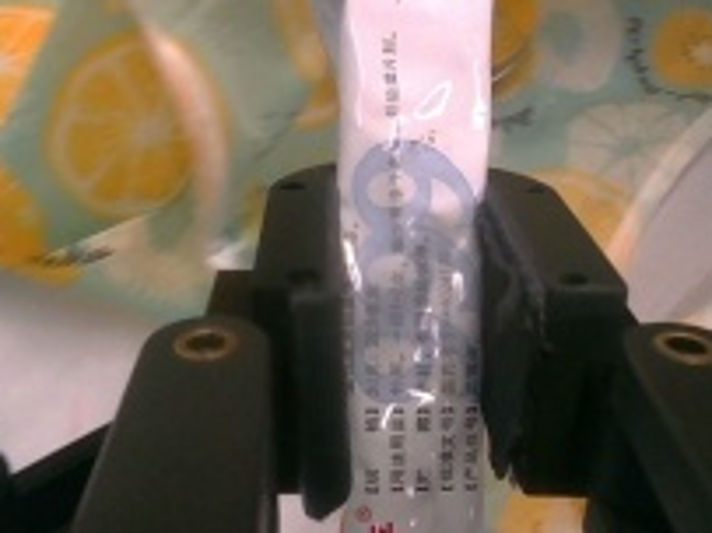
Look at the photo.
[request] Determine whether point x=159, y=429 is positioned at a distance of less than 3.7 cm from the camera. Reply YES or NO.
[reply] NO
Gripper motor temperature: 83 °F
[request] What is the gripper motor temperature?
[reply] The gripper motor temperature is 83 °F.
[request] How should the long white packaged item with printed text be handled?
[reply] Grip gently, without squeezing hard
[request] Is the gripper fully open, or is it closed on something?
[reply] Closed on an object
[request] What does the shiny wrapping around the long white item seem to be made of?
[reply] Clear plastic
